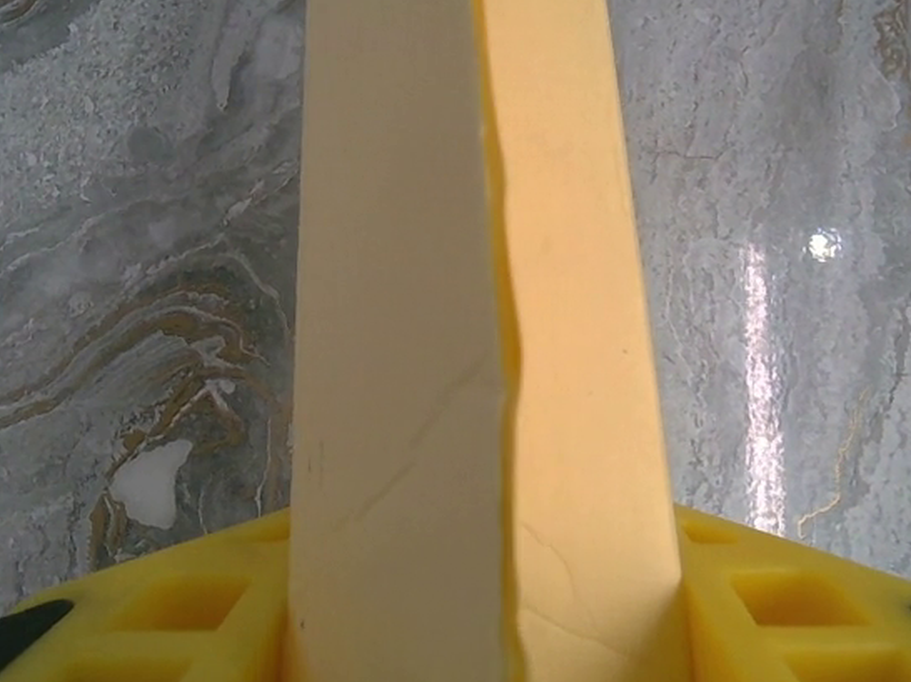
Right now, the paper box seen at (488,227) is 4.9 cm from the gripper tips.
